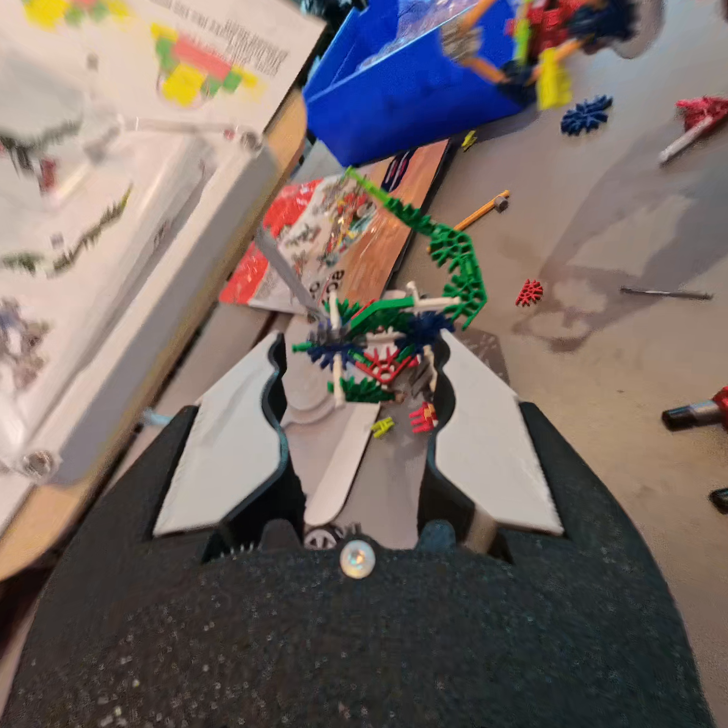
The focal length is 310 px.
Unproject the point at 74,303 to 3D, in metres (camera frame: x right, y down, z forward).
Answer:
(-0.143, -0.030, 0.151)

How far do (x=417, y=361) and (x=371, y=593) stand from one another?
5.58 inches

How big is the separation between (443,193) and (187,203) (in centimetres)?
26.8

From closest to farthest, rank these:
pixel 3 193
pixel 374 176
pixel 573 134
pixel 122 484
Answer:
pixel 122 484
pixel 3 193
pixel 573 134
pixel 374 176

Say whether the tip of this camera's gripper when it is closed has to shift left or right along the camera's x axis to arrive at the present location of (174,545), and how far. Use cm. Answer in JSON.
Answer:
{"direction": "left", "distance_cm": 3.5}

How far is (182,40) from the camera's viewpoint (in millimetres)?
191

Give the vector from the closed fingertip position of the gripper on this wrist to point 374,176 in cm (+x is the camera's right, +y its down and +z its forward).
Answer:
(1.4, -23.0, 24.7)

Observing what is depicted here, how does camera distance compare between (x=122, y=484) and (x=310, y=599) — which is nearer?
(x=310, y=599)

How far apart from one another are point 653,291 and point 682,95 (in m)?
0.175

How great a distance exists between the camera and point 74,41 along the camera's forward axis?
181mm

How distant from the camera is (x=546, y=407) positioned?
19.7 centimetres

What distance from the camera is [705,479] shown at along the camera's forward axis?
0.148 m

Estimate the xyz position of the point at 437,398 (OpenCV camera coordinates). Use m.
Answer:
(0.026, 0.012, 0.108)

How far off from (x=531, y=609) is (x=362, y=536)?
189 mm

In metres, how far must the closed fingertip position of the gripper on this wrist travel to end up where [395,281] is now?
0.183

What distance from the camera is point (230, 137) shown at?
0.608 feet

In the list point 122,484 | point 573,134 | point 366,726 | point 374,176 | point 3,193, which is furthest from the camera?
point 374,176

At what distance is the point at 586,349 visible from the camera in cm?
19.9

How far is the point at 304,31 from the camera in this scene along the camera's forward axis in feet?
0.665

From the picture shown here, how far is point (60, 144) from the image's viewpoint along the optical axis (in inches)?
6.62

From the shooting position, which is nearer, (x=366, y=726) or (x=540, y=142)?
(x=366, y=726)

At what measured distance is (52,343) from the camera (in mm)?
146

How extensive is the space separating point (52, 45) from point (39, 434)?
0.740 ft

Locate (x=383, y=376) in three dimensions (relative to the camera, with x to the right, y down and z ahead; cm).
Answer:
(1.1, 0.7, 17.0)

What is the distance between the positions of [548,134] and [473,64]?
0.757 feet

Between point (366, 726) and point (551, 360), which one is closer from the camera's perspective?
point (366, 726)

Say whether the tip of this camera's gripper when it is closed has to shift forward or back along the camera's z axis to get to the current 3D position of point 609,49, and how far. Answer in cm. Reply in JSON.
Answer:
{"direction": "forward", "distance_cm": 13.7}
